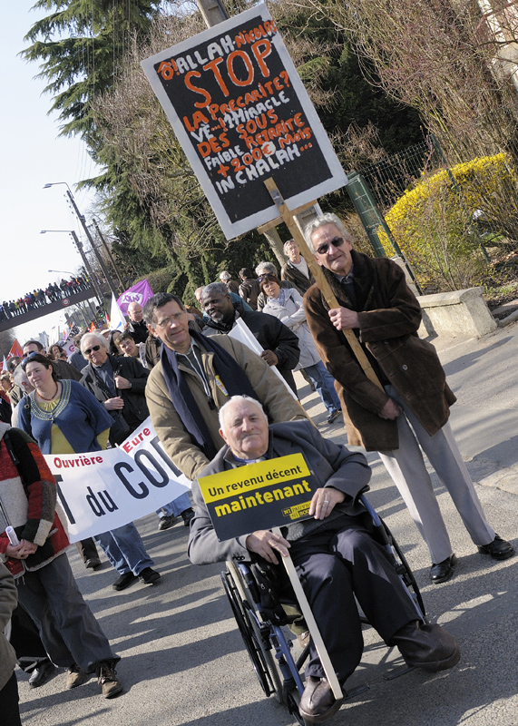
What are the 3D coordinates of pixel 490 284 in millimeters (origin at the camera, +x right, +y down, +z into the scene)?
(3153, -1070, 10711)

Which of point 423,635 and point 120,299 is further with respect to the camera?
point 120,299

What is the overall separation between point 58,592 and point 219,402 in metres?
1.70

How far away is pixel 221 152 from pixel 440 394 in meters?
2.11

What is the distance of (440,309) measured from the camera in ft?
32.7

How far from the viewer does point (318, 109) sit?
81.0 ft

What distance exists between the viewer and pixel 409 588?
4.38m

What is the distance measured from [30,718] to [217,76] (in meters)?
4.39

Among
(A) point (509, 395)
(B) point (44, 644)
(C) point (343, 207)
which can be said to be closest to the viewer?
(B) point (44, 644)

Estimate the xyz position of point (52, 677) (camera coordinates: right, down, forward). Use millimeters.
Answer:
(-1518, 2307, 5766)

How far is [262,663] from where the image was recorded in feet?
13.5

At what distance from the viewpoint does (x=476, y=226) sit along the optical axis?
37.4 feet

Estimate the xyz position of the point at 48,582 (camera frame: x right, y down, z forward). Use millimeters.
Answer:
(-1334, 1389, 4980)

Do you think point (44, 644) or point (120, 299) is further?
point (120, 299)

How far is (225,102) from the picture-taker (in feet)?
16.7

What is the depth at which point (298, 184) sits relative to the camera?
505 centimetres

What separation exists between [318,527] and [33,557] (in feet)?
6.86

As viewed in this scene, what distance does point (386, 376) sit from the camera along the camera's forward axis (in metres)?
4.50

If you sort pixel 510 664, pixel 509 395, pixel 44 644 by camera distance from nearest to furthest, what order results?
pixel 510 664, pixel 44 644, pixel 509 395

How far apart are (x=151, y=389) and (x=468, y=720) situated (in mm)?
2485

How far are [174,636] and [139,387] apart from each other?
3.36 metres

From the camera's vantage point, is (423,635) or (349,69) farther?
(349,69)

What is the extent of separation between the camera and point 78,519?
6543mm
